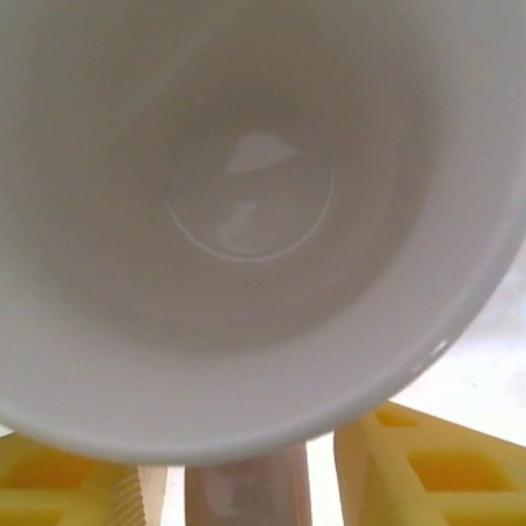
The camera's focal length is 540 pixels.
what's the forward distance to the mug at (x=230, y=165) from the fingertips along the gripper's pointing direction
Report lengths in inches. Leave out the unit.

2.6

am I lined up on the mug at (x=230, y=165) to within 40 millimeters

Yes

